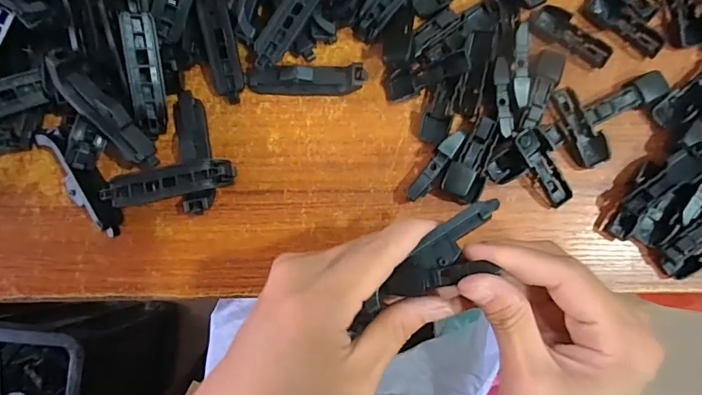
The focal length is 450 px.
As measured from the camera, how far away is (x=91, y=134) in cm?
25.5

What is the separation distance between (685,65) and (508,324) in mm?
218

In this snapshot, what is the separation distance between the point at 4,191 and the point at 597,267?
0.368 m

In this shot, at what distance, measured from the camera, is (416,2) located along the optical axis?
28.5 centimetres

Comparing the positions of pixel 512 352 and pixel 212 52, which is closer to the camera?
pixel 512 352

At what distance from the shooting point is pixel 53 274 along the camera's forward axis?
0.273 meters

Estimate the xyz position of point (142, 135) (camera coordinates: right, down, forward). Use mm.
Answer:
(-123, -37, 264)

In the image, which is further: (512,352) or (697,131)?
(697,131)

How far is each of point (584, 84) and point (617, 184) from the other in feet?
0.215

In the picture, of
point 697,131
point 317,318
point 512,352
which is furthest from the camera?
point 697,131

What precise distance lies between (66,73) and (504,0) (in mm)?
262

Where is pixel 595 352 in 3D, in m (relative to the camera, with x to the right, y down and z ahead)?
(0.097, 0.061, 0.176)

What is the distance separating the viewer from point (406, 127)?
281mm

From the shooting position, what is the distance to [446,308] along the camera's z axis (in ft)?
0.654

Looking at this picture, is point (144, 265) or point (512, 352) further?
point (144, 265)

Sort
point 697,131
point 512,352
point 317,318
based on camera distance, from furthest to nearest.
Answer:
point 697,131 > point 512,352 > point 317,318

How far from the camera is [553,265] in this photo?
0.598ft

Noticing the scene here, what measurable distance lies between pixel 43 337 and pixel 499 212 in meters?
0.591

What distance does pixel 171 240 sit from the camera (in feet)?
0.901

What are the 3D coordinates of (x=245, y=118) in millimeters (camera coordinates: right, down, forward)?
(-66, -50, 282)

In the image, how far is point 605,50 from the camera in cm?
27.5

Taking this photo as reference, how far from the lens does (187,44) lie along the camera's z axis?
0.890 ft

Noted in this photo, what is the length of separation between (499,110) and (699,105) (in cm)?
11.8
